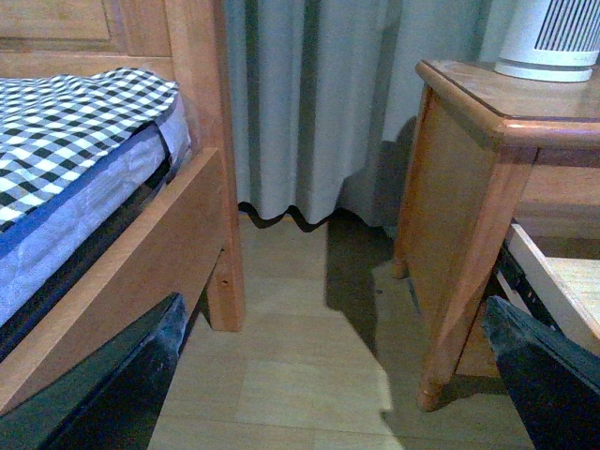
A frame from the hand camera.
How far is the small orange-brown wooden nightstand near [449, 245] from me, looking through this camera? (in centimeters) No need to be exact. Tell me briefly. From the lens, the small orange-brown wooden nightstand near [449, 245] is about 51 cm away.
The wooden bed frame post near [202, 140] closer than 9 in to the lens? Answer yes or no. No
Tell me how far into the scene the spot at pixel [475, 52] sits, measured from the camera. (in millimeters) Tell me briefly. The camera sees the spot at pixel [475, 52] at a depth of 813 mm.
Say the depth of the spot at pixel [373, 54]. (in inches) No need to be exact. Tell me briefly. Along the camera's viewing axis, the spot at pixel [373, 54] is 33 in out.
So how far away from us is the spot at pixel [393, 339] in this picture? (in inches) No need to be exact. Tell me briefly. The spot at pixel [393, 339] is at a depth of 29 in.
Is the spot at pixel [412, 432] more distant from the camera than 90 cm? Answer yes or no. No
